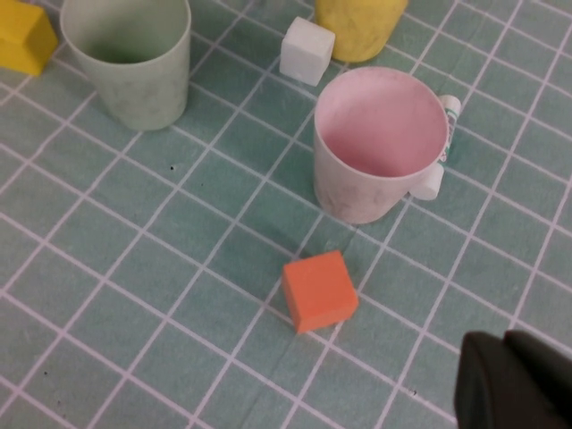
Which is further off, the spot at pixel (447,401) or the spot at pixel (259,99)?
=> the spot at pixel (259,99)
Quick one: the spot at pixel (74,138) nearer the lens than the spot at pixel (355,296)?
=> no
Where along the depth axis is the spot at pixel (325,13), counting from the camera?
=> 40.7 cm
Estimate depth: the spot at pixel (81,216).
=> 37.3 cm
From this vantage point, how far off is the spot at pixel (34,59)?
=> 40.7 cm
